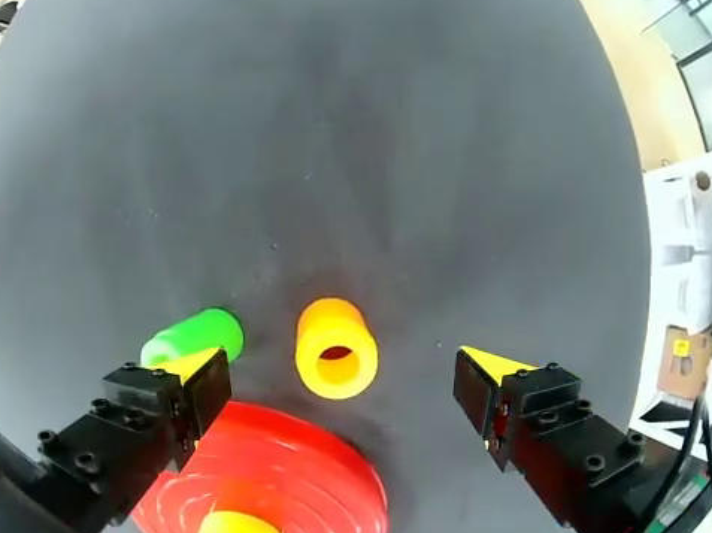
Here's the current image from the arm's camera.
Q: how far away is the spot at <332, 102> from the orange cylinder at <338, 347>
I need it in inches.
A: 4.8 inches
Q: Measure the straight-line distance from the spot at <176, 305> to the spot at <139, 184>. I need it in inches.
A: 2.8 inches
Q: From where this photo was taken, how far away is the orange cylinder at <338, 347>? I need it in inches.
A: 4.3 inches
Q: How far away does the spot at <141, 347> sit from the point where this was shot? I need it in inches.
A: 5.6 inches
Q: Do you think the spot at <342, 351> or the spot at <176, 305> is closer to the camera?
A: the spot at <342, 351>
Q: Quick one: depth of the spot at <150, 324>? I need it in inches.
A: 5.6 inches
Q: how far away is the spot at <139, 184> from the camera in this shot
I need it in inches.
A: 5.5 inches
